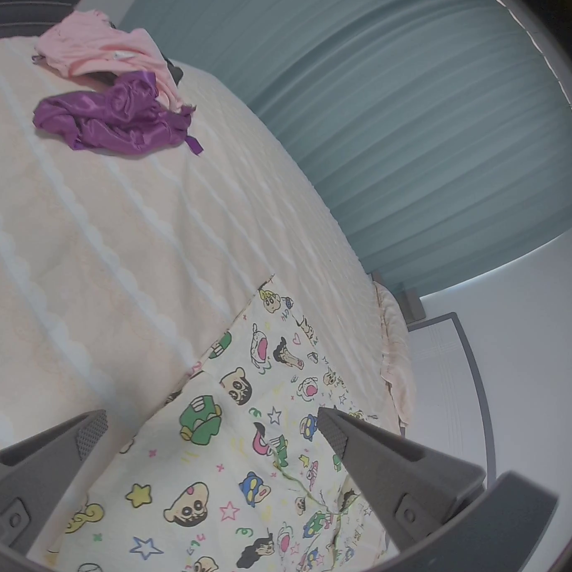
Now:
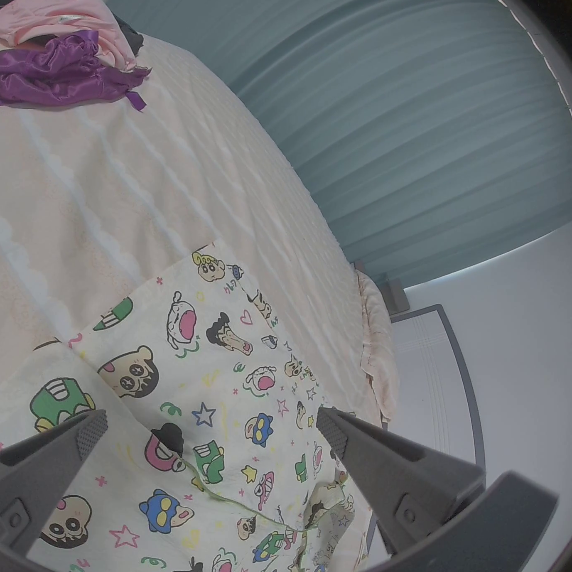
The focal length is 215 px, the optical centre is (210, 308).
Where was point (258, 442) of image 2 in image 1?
[307, 437]
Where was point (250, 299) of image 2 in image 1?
[298, 324]
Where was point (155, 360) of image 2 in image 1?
[247, 377]
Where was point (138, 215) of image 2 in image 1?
[220, 262]
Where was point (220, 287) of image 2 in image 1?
[278, 316]
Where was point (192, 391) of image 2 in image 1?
[267, 398]
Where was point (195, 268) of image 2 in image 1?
[261, 303]
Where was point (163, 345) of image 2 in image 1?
[250, 366]
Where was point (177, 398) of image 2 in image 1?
[258, 404]
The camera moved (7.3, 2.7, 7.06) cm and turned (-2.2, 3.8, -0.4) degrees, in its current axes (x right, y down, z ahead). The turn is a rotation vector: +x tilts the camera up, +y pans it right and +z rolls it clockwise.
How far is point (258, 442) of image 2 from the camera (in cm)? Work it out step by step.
Match in image 1: (307, 437)
Lens distortion: too large to triangulate
Depth by eye ~ 23.3 cm
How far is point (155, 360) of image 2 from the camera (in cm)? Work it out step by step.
Match in image 1: (247, 377)
Lens distortion: small
With the camera's turn undone = (247, 377) rotated by (2.2, -3.8, 0.4) degrees = (232, 368)
Shift in x = 232 - 155 = 77 px
Pixels from centre = 232 - 210 = 22 px
Depth = (focal length * move right - pixels from centre * move ahead) / shift = (215 * 7.3 - 22 * 7.06) / 77 = (1569.5 - 155.32) / 77 = 1414.18 / 77 = 18.4 cm
